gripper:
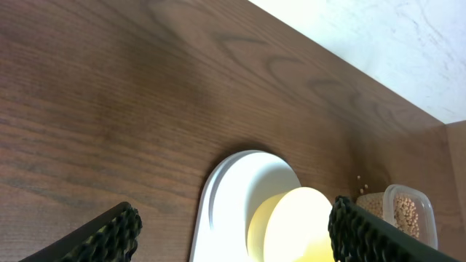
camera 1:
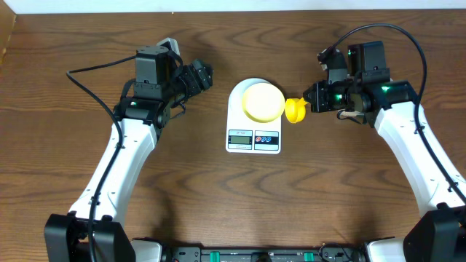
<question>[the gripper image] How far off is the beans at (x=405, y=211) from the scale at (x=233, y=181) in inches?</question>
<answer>15.3 inches</answer>
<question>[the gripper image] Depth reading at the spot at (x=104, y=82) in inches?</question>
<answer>9.9 inches</answer>
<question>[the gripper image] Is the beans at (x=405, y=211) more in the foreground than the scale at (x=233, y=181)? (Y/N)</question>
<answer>N</answer>
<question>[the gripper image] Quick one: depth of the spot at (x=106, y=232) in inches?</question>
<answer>2.9 inches</answer>
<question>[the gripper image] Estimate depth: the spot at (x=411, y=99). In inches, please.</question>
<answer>26.7 inches</answer>
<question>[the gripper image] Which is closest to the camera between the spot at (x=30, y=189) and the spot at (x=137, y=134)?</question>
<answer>the spot at (x=30, y=189)</answer>
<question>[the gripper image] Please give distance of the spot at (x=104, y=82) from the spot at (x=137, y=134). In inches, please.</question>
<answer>2.6 inches</answer>
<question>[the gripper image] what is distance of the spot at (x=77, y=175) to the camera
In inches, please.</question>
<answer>8.8 inches</answer>
